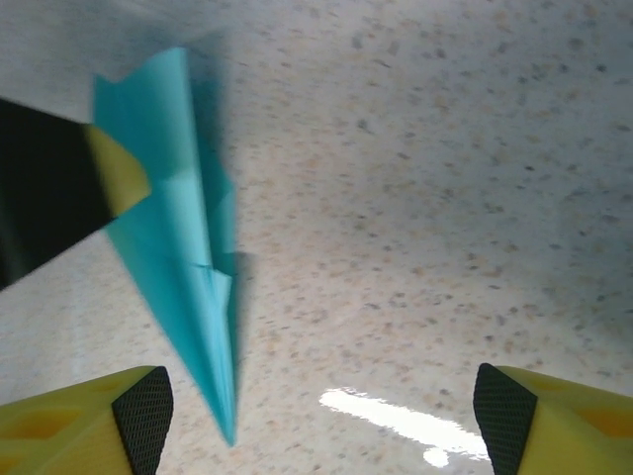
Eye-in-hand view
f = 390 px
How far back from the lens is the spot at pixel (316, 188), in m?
0.159
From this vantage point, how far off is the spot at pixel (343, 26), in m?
0.148
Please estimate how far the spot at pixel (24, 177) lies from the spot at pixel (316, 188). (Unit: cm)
9.9
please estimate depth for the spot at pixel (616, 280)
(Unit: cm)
10.3
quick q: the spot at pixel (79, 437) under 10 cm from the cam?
yes
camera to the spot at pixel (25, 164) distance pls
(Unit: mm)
121
